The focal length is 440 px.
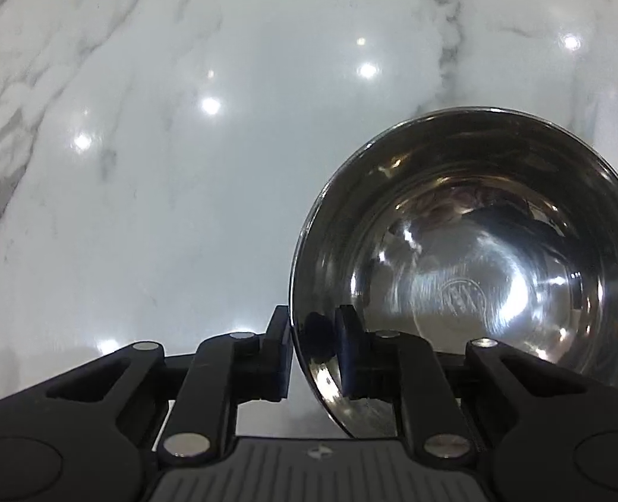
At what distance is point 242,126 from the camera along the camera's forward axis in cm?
24.1

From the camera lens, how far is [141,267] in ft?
0.780

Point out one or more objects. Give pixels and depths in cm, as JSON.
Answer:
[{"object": "shiny steel bowl", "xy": [476, 267], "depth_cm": 16.0}, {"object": "white marble table", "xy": [191, 83], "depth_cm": 25.4}]

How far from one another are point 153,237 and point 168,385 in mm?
163

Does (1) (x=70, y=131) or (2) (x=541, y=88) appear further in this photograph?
(1) (x=70, y=131)

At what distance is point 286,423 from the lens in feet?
0.677

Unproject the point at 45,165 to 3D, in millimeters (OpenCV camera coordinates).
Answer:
(-186, -56, 269)

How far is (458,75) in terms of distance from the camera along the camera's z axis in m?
0.221

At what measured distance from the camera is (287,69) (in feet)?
0.794

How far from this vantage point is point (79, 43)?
0.287m

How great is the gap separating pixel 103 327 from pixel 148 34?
199mm

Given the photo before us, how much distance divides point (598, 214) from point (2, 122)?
1.314ft

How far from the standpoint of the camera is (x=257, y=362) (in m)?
0.108

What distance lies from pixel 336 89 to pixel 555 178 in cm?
13.5

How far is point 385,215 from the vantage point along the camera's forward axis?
0.165m

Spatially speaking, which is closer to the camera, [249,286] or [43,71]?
[249,286]

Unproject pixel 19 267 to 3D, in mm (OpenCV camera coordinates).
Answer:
(-199, 15, 259)

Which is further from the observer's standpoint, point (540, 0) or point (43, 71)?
point (43, 71)
